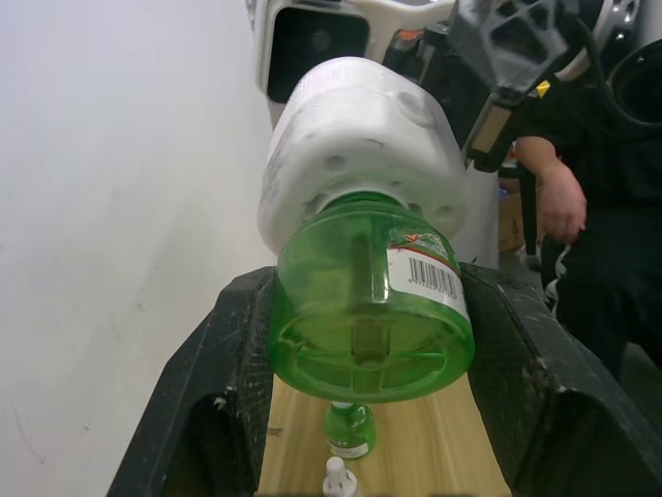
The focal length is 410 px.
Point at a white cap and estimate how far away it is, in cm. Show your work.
Location: (336, 470)
Opposite edges: (326, 476), (355, 476)
Apparent size = 355 − 326 = 29 px
Physical size ≈ 2.2 cm
Distance from the camera = focal length × physical size ÷ apparent size = 410 × 2.2 ÷ 29 = 31.1 cm
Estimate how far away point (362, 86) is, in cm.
10.2
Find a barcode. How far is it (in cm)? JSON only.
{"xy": [426, 274], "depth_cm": 7.7}
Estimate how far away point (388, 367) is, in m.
0.083
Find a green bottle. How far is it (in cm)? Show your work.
Location: (370, 326)
Opposite edges: (274, 298), (463, 298)
Apparent size = 463 − 274 = 189 px
Physical size ≈ 3.7 cm
Distance from the camera = focal length × physical size ÷ apparent size = 410 × 3.7 ÷ 189 = 8.0 cm
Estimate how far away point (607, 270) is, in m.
0.835
